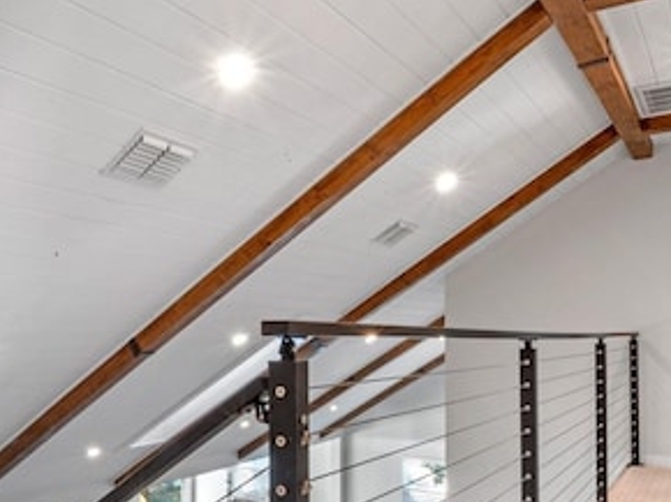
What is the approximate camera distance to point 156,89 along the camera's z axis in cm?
270

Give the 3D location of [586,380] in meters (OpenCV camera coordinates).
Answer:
(1.96, 1.06, 6.59)

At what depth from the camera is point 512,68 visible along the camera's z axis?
411cm

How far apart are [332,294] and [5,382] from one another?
2.55 meters

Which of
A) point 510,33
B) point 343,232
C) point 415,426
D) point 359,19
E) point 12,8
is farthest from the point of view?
point 415,426

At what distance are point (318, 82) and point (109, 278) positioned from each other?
1.40 metres

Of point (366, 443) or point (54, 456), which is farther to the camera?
point (366, 443)

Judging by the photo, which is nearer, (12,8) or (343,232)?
(12,8)

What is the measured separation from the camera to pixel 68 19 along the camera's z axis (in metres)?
2.25

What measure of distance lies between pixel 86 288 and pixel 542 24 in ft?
7.69

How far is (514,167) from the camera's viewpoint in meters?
5.48

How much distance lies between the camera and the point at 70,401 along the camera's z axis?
4.69 meters

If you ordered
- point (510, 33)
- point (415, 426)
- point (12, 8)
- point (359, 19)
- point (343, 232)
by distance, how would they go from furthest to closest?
1. point (415, 426)
2. point (343, 232)
3. point (510, 33)
4. point (359, 19)
5. point (12, 8)

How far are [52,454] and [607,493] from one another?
12.4 feet

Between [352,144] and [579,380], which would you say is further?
[579,380]

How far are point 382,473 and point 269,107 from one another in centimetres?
858

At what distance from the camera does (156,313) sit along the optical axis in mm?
4322

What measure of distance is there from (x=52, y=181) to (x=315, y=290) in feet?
9.57

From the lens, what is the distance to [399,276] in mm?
6371

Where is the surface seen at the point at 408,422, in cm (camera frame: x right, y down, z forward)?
(97, 239, 1091)

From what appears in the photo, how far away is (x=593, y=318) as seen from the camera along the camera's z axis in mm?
6371

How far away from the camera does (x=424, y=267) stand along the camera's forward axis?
20.8 feet

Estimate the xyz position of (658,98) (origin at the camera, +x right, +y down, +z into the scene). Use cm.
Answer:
(193, -91, 534)
